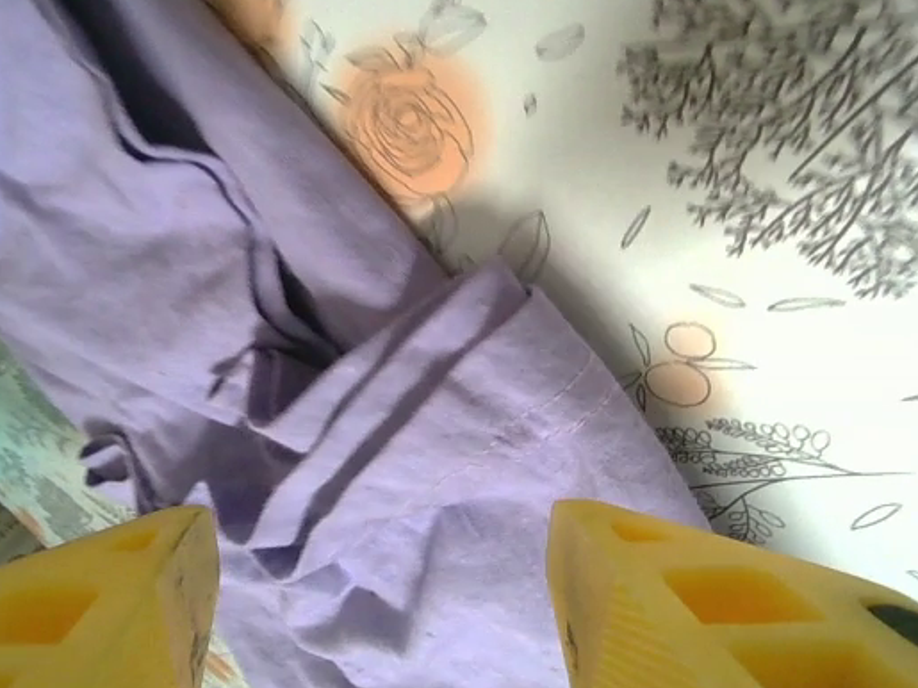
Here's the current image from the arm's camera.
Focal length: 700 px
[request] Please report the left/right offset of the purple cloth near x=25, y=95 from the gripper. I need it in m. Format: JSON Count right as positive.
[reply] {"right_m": -0.088}
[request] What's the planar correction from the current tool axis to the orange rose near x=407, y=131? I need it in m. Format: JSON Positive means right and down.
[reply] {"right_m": 0.005, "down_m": -0.041}
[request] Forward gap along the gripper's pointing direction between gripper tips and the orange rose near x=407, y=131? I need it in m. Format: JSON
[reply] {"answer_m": 0.055}
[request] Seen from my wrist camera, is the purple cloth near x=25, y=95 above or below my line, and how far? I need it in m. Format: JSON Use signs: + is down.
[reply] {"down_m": -0.038}
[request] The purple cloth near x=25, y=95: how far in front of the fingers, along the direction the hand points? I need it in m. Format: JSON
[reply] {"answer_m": 0.107}
